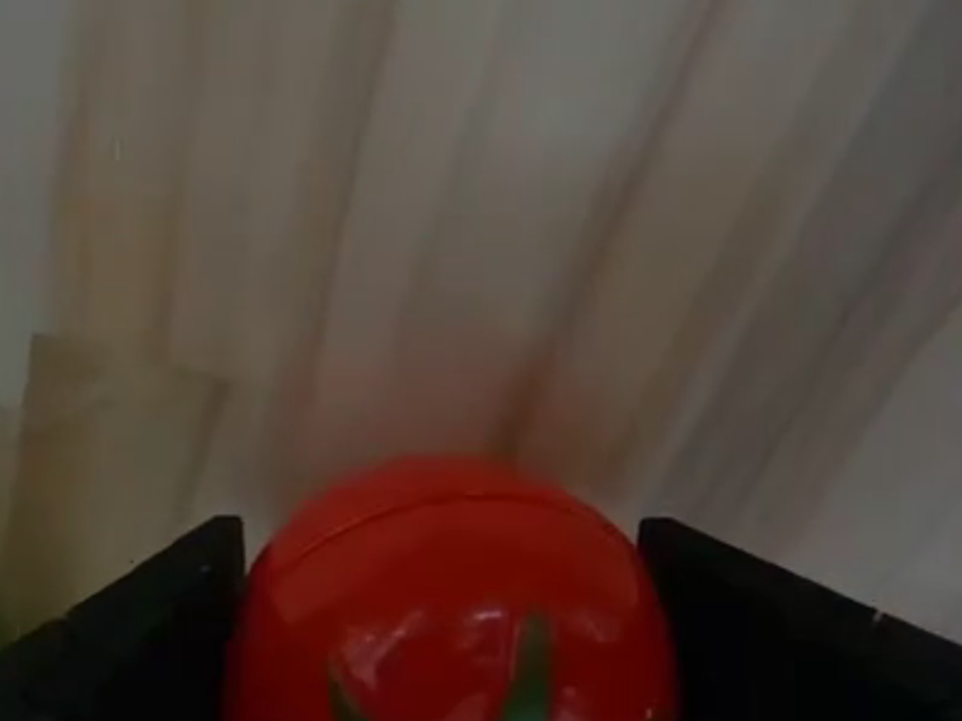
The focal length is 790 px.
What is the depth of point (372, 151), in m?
0.094
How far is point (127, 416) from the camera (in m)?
0.109
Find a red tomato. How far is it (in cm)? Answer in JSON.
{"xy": [453, 654], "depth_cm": 7.8}
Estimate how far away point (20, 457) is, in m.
0.112
